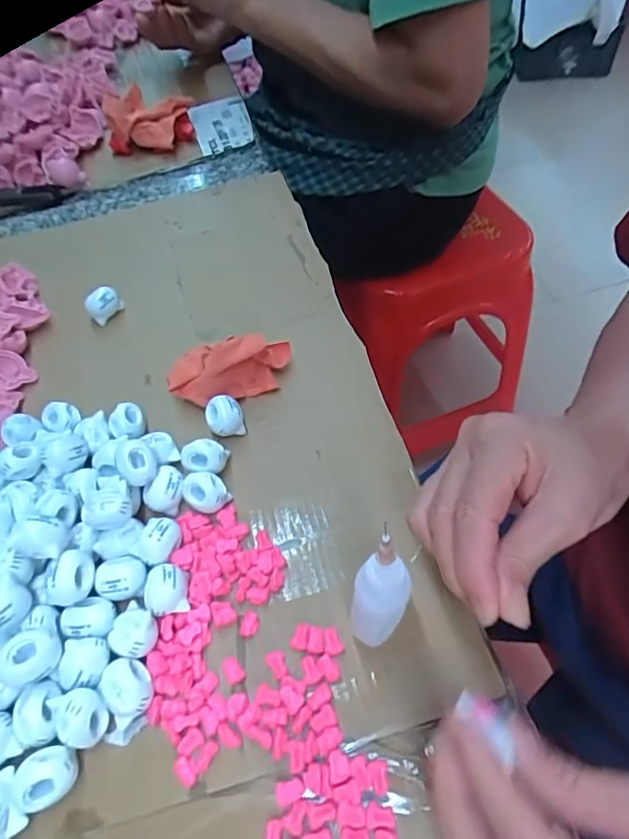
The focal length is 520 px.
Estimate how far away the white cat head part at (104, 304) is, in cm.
38.6
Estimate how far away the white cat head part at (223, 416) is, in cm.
31.9
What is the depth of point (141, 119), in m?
0.52
